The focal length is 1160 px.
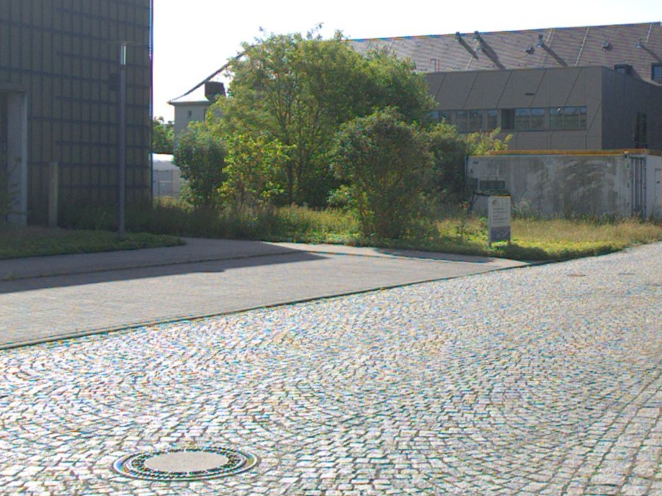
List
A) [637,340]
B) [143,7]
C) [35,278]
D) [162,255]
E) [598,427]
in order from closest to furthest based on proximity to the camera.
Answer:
[598,427] < [637,340] < [35,278] < [162,255] < [143,7]

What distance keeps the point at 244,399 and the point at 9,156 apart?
2487cm

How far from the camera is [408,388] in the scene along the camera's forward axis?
860 centimetres

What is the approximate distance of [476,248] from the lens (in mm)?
25766

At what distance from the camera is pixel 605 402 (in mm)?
8162

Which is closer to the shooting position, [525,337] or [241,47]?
[525,337]

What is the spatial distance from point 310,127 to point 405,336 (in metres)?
33.0

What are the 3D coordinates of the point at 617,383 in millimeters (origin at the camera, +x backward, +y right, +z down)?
(-8979, 2230, 1009)

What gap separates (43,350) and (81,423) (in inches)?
134

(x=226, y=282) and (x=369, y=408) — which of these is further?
(x=226, y=282)

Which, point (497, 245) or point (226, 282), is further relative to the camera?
point (497, 245)

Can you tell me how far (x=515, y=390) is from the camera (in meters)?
8.51

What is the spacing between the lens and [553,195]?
40.1m

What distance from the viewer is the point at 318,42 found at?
141 ft

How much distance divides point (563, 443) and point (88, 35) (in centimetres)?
2930

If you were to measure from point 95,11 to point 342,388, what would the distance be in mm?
27691

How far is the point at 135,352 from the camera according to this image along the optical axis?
34.9 feet

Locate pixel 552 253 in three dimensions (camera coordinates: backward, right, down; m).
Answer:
(-25.81, 4.95, 0.14)

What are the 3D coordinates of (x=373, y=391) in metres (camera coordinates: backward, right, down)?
(-8.53, 0.31, 1.00)

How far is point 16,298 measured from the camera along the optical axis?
49.9ft

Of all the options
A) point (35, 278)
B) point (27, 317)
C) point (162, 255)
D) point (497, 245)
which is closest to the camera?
point (27, 317)

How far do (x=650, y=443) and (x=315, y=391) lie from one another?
8.56 ft

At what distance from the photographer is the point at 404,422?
7.51 m
